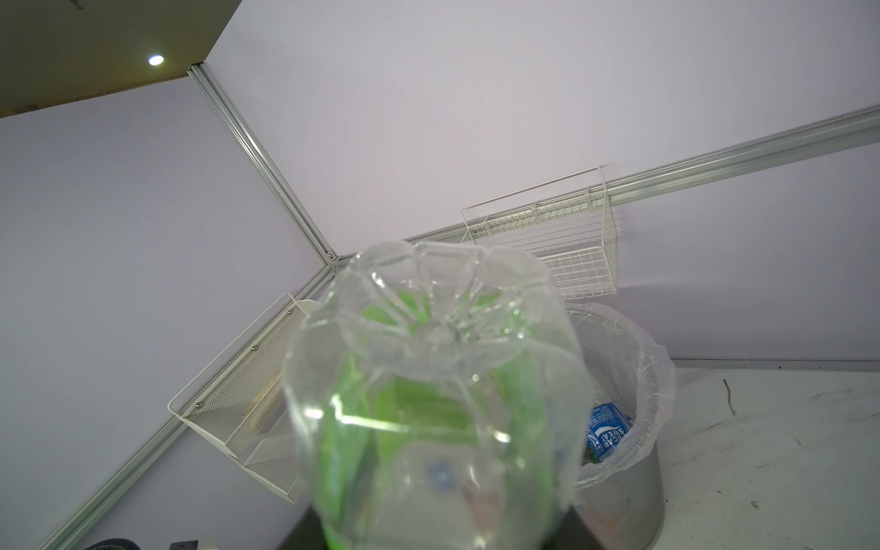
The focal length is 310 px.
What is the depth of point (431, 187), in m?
0.661
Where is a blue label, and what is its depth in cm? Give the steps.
Position in the image: (609, 422)
Edges: (589, 446), (619, 409)
Span in the image = √((619 − 589)² + (446 − 409)²) = 48 px
Actual span ≈ 6.0 cm
Distance = focal length × actual span / span in the image = 310 × 6.0 / 48 = 38.8 cm
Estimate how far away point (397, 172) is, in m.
0.675
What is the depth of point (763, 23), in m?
0.356
